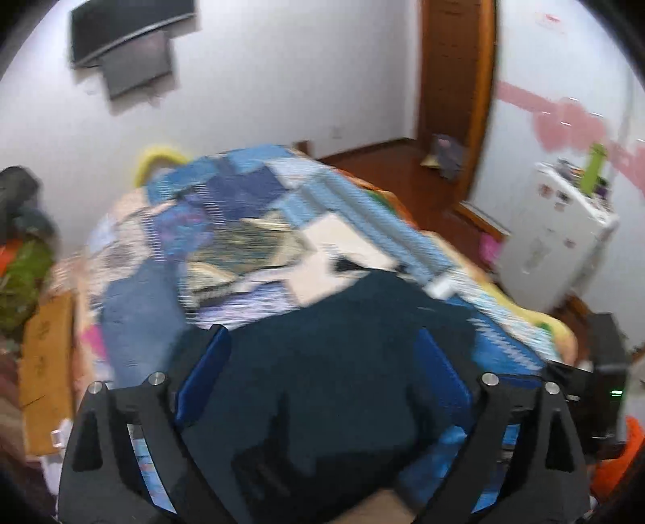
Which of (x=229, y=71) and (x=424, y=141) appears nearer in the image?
(x=229, y=71)

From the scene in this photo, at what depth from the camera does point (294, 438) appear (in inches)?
6.42

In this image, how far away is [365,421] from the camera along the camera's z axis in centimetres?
19.7

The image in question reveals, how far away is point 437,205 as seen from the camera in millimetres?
1445

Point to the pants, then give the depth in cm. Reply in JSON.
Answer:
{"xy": [323, 383], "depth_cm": 23.1}

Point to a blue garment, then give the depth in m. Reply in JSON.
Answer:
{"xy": [137, 315], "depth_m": 0.361}

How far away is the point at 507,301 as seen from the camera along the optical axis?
0.975 ft

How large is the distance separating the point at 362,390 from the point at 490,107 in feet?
4.429

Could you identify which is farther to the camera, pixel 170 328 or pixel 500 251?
pixel 500 251

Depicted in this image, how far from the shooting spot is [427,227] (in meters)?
1.303

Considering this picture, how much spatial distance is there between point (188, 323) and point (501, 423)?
363 millimetres

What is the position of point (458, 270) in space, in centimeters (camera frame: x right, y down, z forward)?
(21.9, 1.7, 35.9)

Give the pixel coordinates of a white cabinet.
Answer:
[556,238]

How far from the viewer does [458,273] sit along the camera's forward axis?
355 mm

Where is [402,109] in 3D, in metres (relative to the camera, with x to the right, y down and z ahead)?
(0.746, -1.423, 1.959)

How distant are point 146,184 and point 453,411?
92.1 centimetres

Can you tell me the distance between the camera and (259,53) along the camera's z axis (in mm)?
1070

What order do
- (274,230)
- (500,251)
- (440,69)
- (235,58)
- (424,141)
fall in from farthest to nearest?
(424,141) > (440,69) > (235,58) > (500,251) > (274,230)

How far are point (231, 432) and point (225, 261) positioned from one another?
1.022 ft

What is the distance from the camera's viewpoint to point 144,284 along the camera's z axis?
413 mm

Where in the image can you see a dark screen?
(124, 23)
